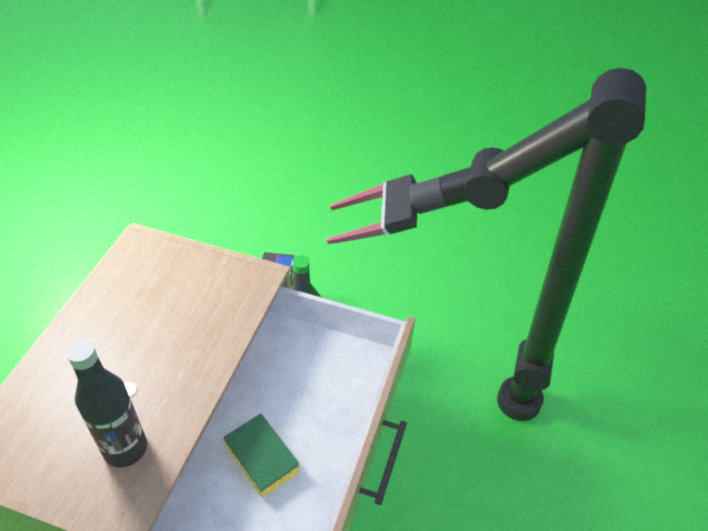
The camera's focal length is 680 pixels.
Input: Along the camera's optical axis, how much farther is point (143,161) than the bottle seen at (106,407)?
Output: by 1.01 meters
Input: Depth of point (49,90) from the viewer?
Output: About 2.02 meters from the camera.
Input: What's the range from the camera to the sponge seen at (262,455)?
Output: Estimated at 1.01 meters.
